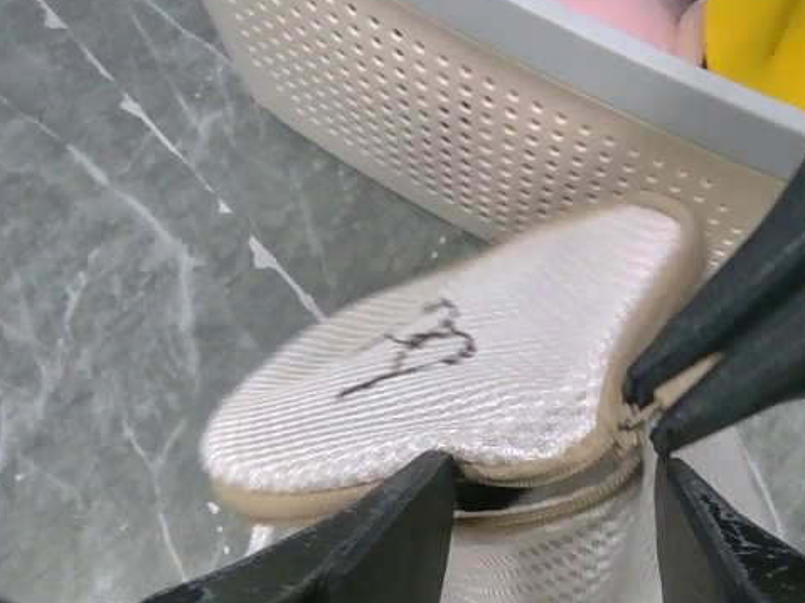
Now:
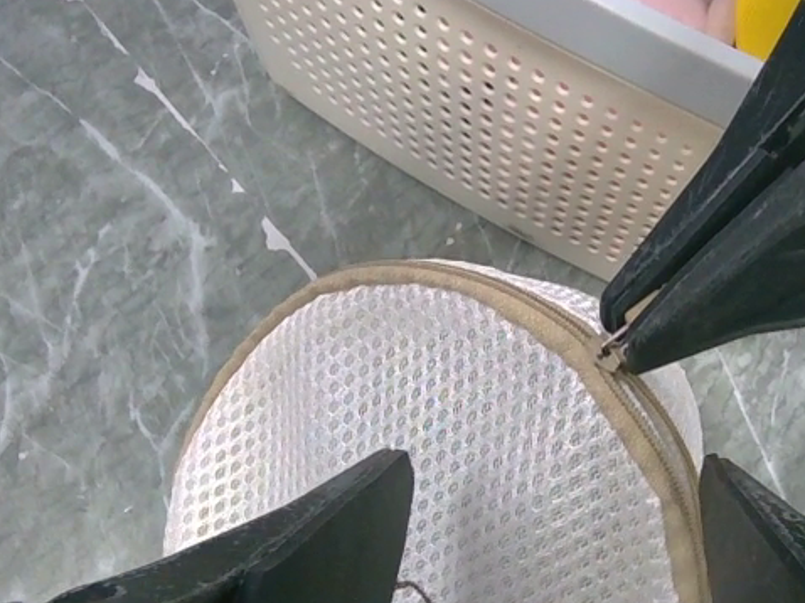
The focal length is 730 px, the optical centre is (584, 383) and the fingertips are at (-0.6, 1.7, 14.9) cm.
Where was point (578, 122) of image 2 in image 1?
[576, 148]
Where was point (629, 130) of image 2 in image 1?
[626, 156]
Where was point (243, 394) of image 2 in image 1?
[250, 411]
